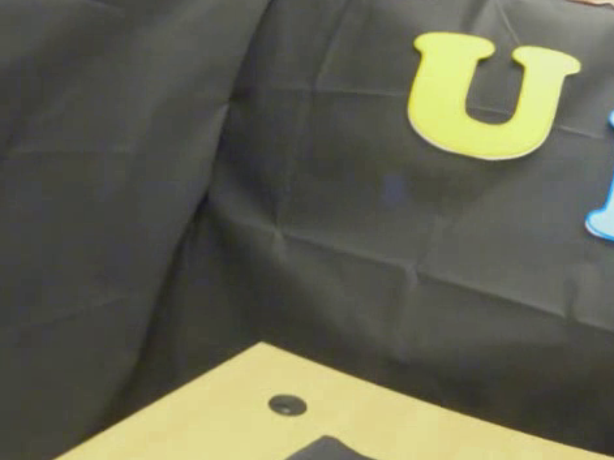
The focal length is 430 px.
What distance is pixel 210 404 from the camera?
0.559m

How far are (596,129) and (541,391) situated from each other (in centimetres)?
66.1

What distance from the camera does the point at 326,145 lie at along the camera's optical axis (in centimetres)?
104.7

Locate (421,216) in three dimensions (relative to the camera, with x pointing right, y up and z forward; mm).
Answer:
(247, 37, 892)

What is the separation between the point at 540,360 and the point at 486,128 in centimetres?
58.5

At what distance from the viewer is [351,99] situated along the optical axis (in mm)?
1027

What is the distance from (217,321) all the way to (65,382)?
503 mm

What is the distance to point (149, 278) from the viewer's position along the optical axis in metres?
1.192

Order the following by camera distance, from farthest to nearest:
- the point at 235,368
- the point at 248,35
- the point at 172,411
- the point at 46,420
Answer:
the point at 248,35 > the point at 46,420 > the point at 235,368 > the point at 172,411

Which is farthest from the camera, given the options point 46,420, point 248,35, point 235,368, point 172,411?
point 248,35

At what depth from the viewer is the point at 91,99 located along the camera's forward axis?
88.9 centimetres

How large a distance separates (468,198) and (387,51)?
1.658 ft

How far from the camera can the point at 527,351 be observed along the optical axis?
727 millimetres

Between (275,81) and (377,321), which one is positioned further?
(275,81)

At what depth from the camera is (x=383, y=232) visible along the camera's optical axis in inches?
36.78

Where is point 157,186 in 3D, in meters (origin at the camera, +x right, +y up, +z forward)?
(-0.429, 0.156, 1.143)

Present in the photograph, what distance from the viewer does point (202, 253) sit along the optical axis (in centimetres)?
125.0

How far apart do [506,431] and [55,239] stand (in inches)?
42.83

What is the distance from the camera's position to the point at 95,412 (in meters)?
1.051

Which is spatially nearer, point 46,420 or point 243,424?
point 243,424

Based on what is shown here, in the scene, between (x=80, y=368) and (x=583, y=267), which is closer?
(x=583, y=267)

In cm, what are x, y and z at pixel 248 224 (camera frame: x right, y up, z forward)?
(-16.3, 2.1, 115.7)

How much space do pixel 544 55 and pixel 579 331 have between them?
72.6cm
